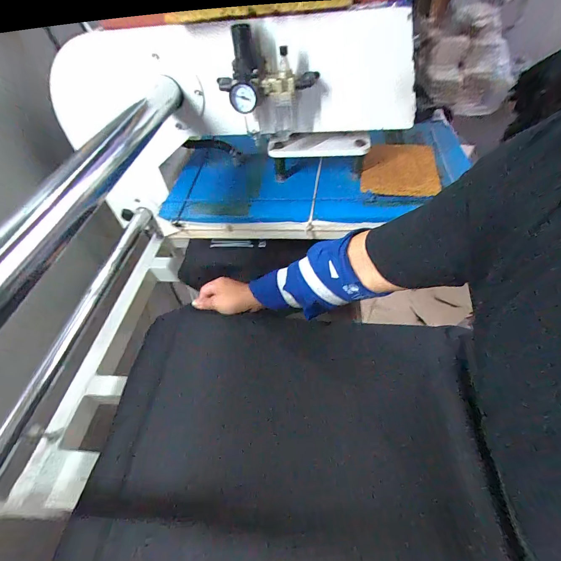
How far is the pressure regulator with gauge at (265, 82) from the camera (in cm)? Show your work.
Edges: (230, 29), (319, 77)
True size ~ 15.7 cm
Size in pixels = sqrt((319 - 230)**2 + (77 - 29)**2) = 101 px
Focal length ~ 300 px
Depth = focal length * true size / size in pixels = 300 * 15.7 / 101 = 46.6 cm
